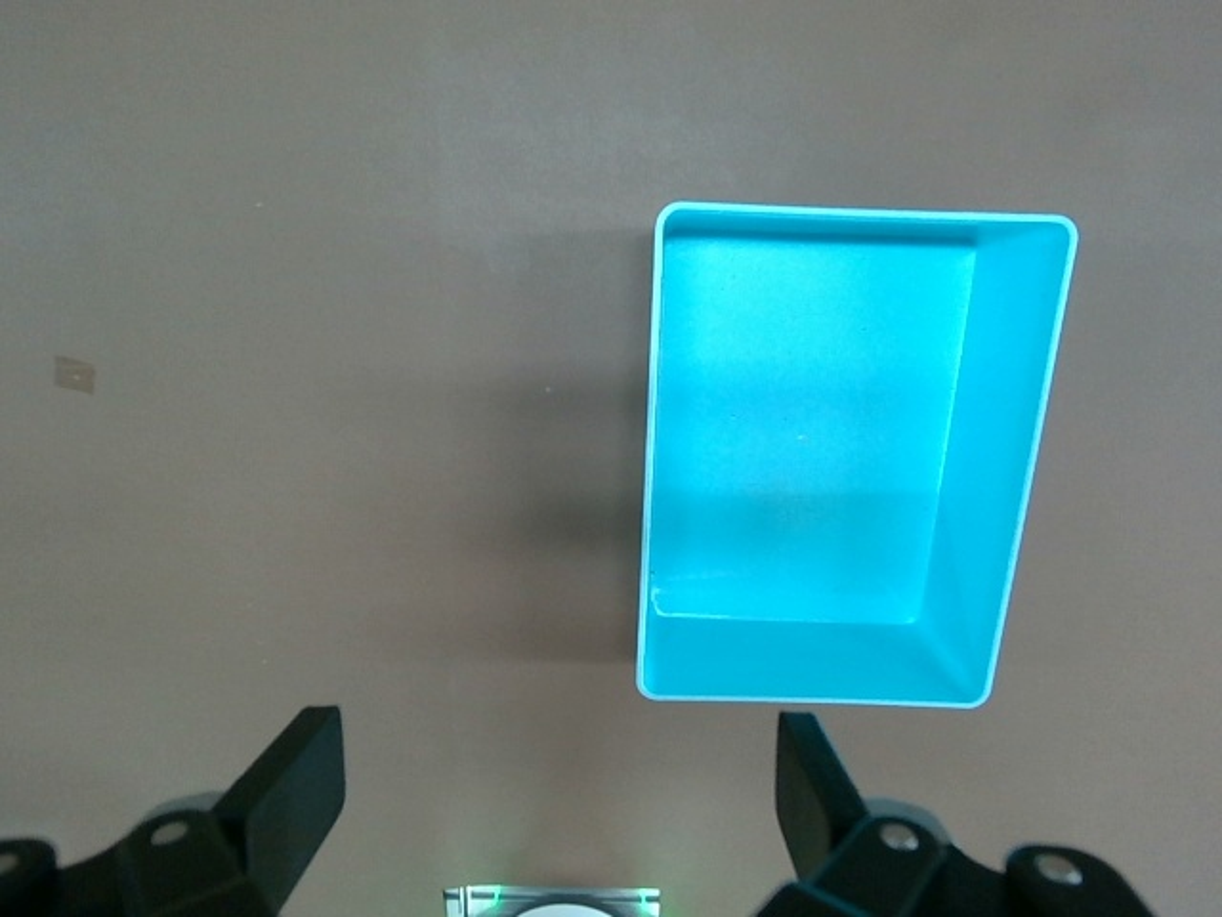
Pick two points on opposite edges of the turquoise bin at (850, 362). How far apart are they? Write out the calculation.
Actual size ~ 25.6 cm
Edges: (648, 448), (1033, 464)
Size in the image = sqrt((1033 - 648)**2 + (464 - 448)**2) = 385 px
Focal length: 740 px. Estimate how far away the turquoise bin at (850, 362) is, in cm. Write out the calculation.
Depth = focal length * actual size / size in the image = 740 * 25.6 / 385 = 49.2 cm
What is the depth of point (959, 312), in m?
0.53
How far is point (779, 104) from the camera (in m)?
0.49
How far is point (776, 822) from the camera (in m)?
0.65
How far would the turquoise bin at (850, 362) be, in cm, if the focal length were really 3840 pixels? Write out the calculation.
Depth = focal length * actual size / size in the image = 3840 * 25.6 / 385 = 255.3 cm
